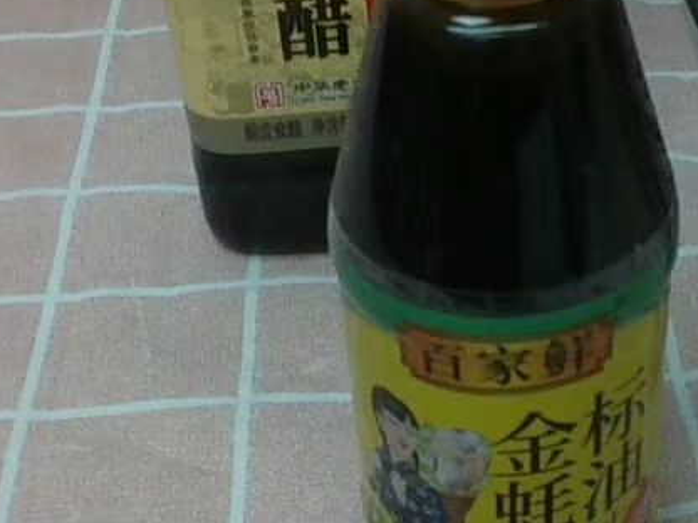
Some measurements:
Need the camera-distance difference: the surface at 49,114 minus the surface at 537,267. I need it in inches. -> approx. 8.3 inches
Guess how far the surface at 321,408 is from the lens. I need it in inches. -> approx. 13.4 inches
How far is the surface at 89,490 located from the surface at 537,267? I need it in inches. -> approx. 5.3 inches
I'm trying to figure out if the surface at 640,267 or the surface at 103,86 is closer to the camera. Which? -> the surface at 640,267
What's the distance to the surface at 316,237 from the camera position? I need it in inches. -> approx. 14.9 inches
